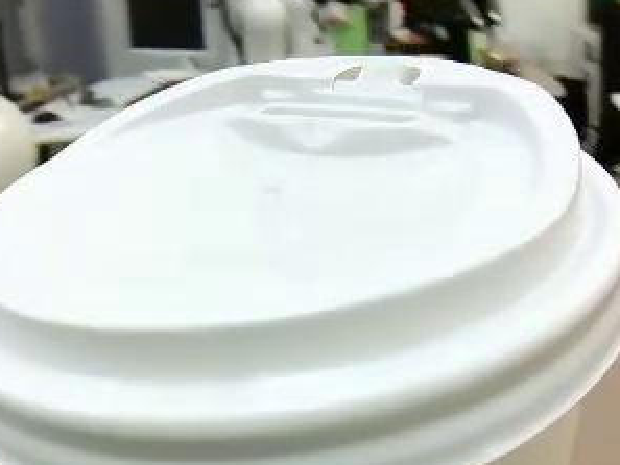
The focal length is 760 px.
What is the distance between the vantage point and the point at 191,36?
3.004 metres

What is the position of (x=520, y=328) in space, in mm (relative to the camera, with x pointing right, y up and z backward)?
(18, -8, -63)

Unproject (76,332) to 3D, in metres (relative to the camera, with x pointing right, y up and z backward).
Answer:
(-0.020, -0.008, -0.062)

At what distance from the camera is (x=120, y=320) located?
2.41 inches

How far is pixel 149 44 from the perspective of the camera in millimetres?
3130

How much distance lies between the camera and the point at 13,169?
67.8 centimetres

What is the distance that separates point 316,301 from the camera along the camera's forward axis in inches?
2.36

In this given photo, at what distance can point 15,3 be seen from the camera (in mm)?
4436

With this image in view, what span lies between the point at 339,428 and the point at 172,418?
0.52 inches

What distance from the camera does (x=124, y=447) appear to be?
0.061m

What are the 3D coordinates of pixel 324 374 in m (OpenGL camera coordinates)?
(0.001, -0.011, -0.059)

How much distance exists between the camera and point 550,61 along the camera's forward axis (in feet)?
18.053

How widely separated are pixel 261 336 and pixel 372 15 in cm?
41.0

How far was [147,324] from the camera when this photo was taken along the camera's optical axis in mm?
60
